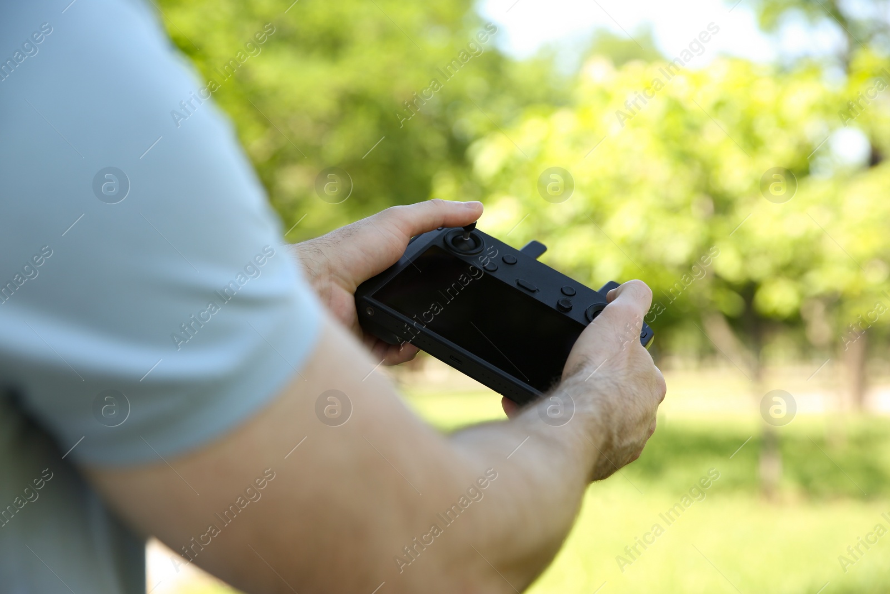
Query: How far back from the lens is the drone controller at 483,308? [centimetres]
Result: 53.7
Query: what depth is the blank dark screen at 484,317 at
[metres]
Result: 0.533
